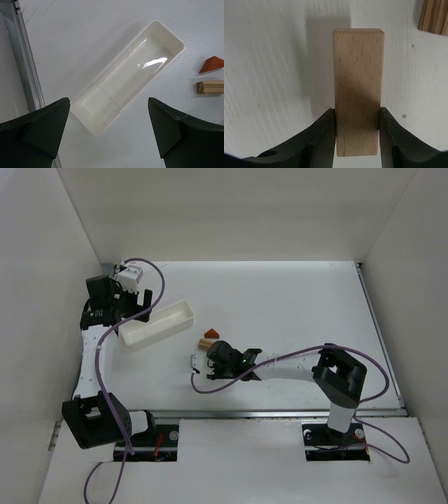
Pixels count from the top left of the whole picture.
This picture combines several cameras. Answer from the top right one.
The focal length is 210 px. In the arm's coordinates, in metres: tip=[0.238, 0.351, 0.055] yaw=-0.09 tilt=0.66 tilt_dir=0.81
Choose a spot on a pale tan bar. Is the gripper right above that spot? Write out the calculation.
Pale tan bar: pixel (358, 85)
Going straight down, the gripper lands at: (357, 112)
Error right in the picture ~ -0.003 m
Error up in the picture ~ 0.026 m
Picture right, in the arm's axes = (cos(yaw), sin(yaw)) = (cos(-0.09), sin(-0.09)) = (0.996, -0.090)
Picture up, in the arm's axes = (-sin(yaw), cos(yaw)) = (0.090, 0.996)
Move = error right * picture right + error up * picture up = -0.003 * (0.996, -0.090) + 0.026 * (0.090, 0.996) = (-0.001, 0.026) m
Goal = tip + move = (0.238, 0.351) + (-0.001, 0.026) = (0.237, 0.377) m
Length of the move = sqrt((-0.001)**2 + 0.026**2) = 0.026 m
Lined up (within 0.02 m)? 0.026 >= 0.02, so no
